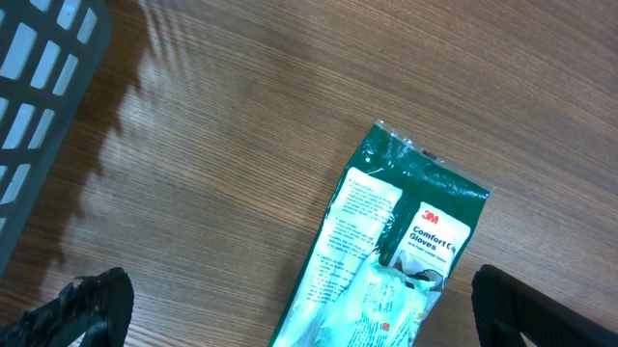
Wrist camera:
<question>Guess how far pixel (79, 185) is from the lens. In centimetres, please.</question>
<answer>24.3 cm, roughly.</answer>
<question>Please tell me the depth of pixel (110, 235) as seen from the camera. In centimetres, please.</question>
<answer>Maybe 24.7 cm.</answer>
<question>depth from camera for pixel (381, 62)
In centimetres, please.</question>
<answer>I'd estimate 28.4 cm.</answer>
